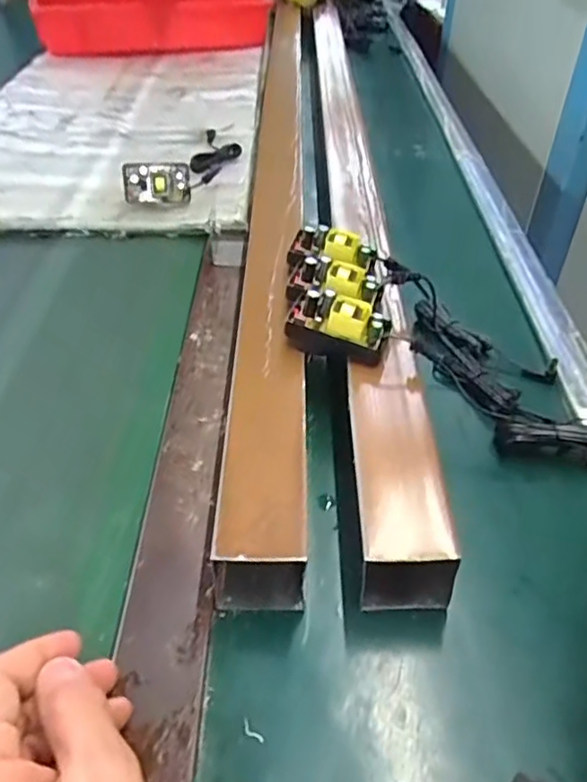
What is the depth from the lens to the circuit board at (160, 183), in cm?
67.1
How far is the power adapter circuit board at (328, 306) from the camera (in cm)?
43.1
